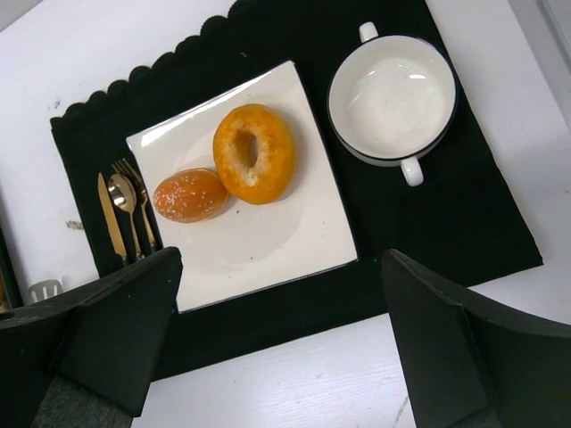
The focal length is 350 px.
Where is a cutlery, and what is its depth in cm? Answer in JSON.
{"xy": [126, 209], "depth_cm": 42.2}
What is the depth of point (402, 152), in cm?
31.7
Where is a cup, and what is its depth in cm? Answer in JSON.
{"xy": [393, 102], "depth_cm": 32.8}
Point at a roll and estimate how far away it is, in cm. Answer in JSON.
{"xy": [189, 195], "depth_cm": 34.9}
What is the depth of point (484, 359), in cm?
6.7
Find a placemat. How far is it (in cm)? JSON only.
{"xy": [464, 205], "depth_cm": 31.7}
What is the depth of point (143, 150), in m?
0.40
